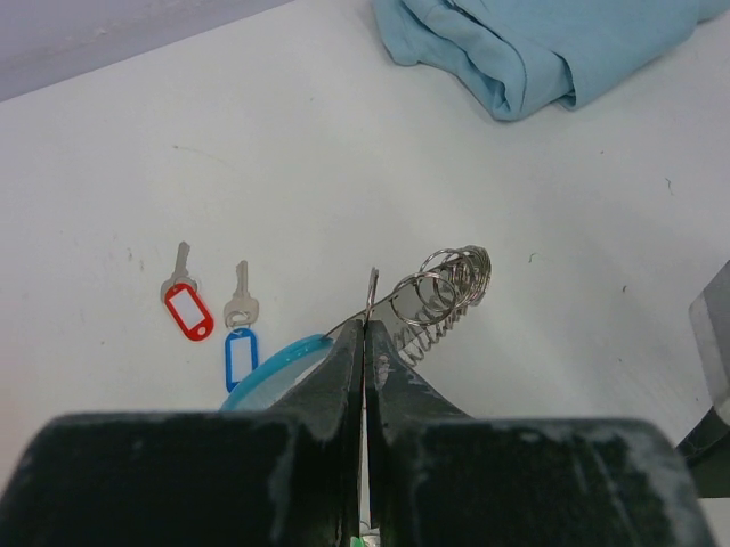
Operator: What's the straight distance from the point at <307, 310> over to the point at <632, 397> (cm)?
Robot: The distance is about 22.0cm.
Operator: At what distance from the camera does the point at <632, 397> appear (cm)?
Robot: Close to 27.8cm.
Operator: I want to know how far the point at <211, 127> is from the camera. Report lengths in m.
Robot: I'd say 0.406m.
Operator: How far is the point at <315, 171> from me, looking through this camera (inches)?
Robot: Estimated at 14.8in.
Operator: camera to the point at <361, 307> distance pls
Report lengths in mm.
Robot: The point at <361, 307> sits about 315mm away.
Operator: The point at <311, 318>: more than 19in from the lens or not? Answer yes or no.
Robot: No.
